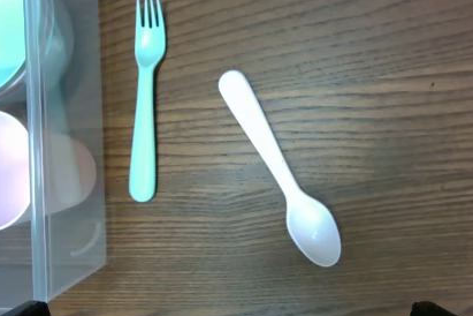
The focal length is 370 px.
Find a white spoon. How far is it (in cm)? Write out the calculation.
Location: (310, 220)
Endpoints: (234, 71), (331, 266)
Span in the image = sqrt((331 - 234)**2 + (266 - 71)**2) = 218 px
Actual span ~ 15.9 cm
Distance = focal length * actual span / span in the image = 370 * 15.9 / 218 = 27.0 cm
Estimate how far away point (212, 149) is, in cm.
29.1
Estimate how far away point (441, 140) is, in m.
0.259
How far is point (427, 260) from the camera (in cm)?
26.3
